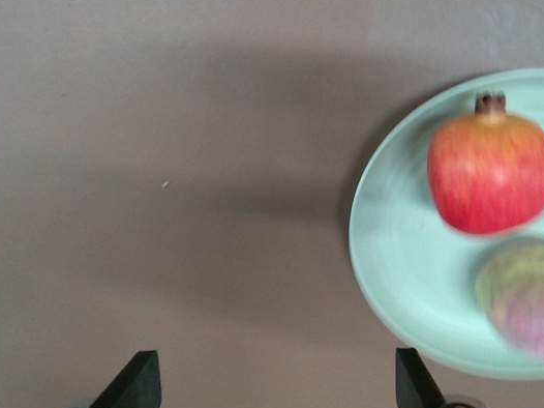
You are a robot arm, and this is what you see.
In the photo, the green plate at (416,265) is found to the right of the gripper.
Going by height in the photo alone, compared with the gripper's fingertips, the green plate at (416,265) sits higher.
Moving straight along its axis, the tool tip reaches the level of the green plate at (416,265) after 16.2 centimeters.
